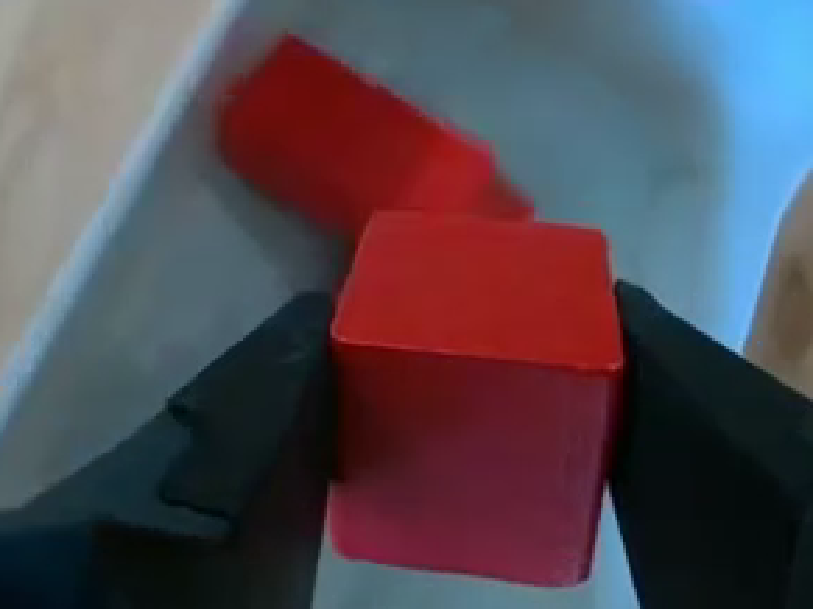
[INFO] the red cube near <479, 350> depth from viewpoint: 86 millimetres
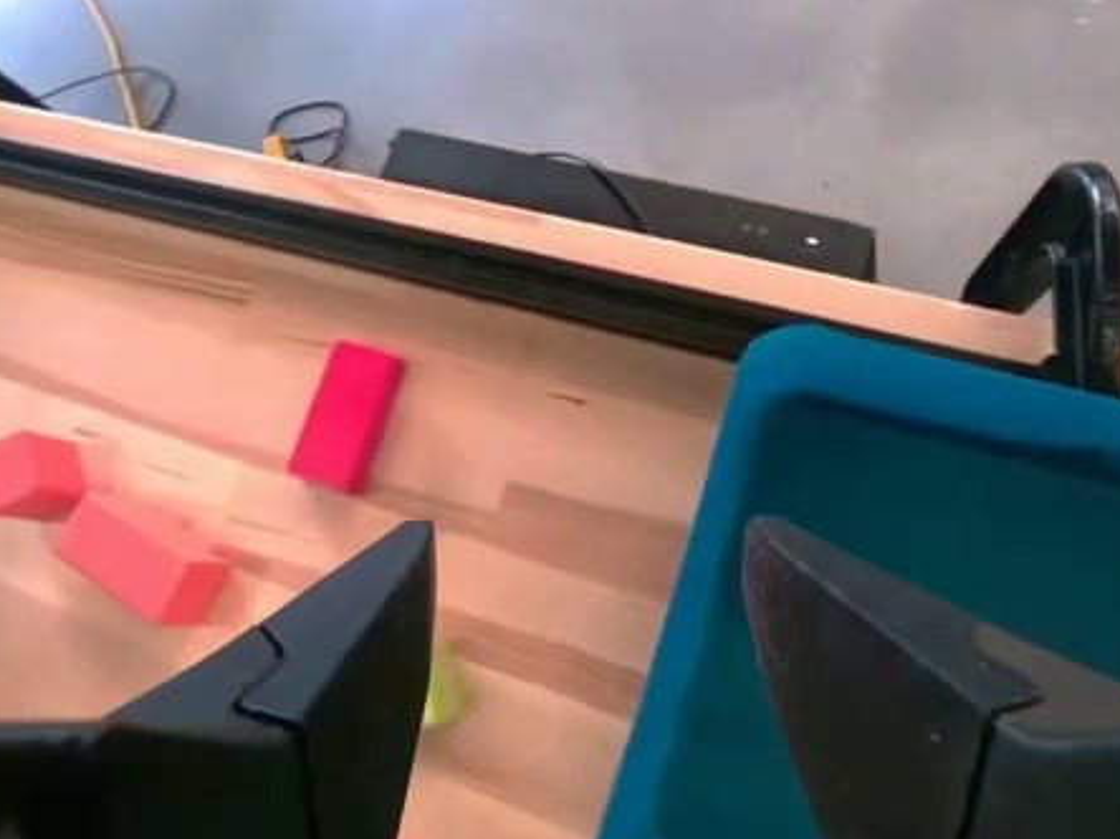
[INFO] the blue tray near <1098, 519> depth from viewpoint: 279 millimetres
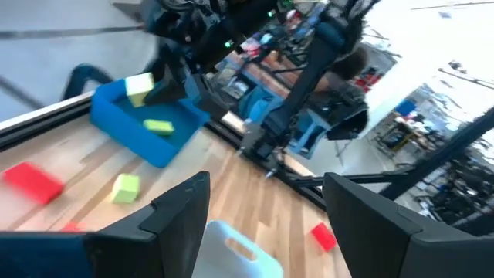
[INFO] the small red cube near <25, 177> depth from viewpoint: 321 millimetres
